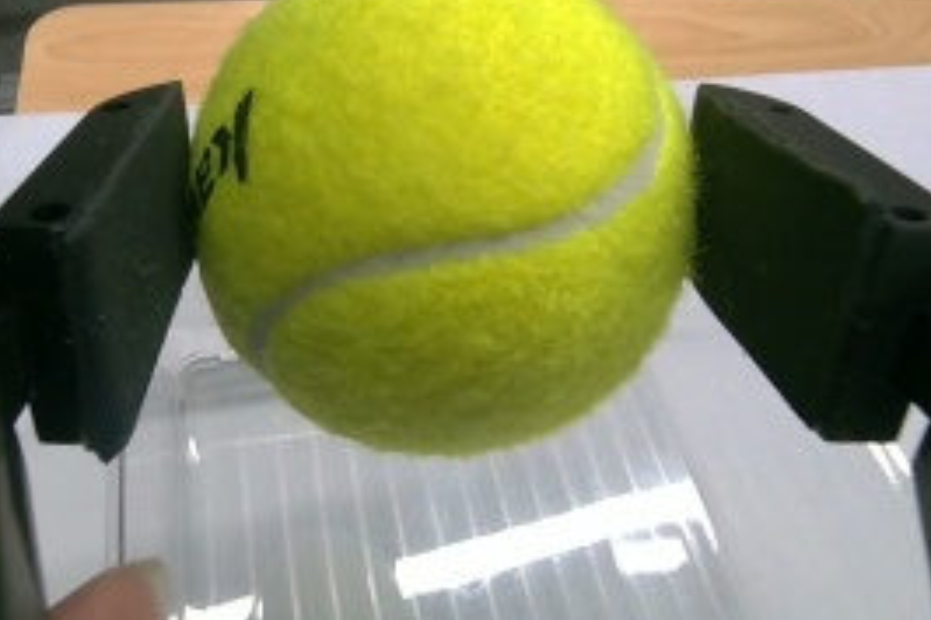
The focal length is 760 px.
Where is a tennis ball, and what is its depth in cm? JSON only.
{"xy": [442, 148], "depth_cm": 8.2}
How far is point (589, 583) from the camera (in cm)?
20.1
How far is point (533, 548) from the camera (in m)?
0.206
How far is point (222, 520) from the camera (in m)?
0.200
